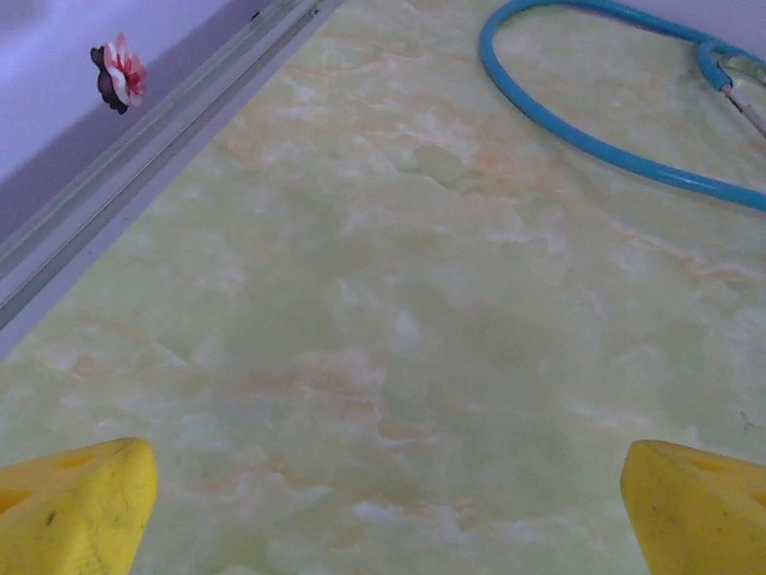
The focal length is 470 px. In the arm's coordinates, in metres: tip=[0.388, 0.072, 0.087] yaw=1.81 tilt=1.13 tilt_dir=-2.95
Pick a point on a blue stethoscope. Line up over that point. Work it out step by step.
Blue stethoscope: pixel (716, 54)
Going straight down, the gripper lands at: (366, 505)
Gap right in the picture ≈ 0.234 m
Gap up in the picture ≈ 0.296 m
Picture right, in the arm's axes = (cos(yaw), sin(yaw)) = (cos(1.81), sin(1.81)) = (-0.237, 0.972)
Picture up, in the arm's axes = (-sin(yaw), cos(yaw)) = (-0.972, -0.237)
Move = gap right · picture right + gap up · picture up = 0.234 · (-0.237, 0.972) + 0.296 · (-0.972, -0.237) = (-0.343, 0.157) m
Target = tip + move = (0.388, 0.072) + (-0.343, 0.157) = (0.045, 0.229) m
Length of the move = √((-0.343)² + 0.157²) = 0.377 m
Already lined up (within 0.02 m)? 0.377 ≥ 0.02, so no
